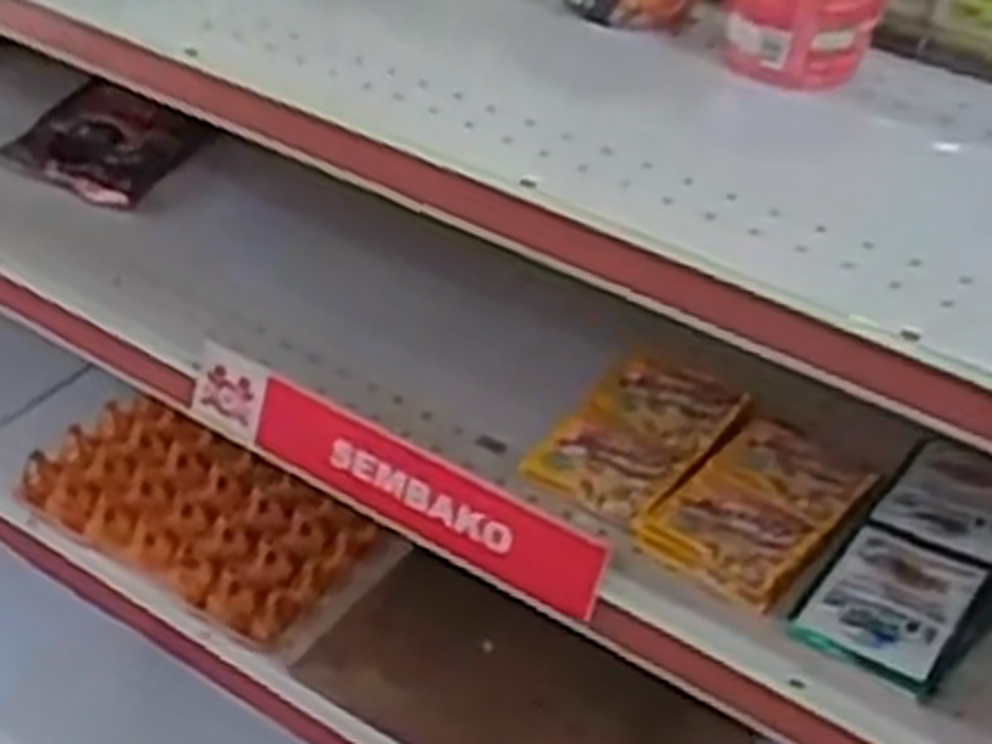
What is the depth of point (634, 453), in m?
1.01
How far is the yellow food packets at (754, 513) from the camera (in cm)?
97.4
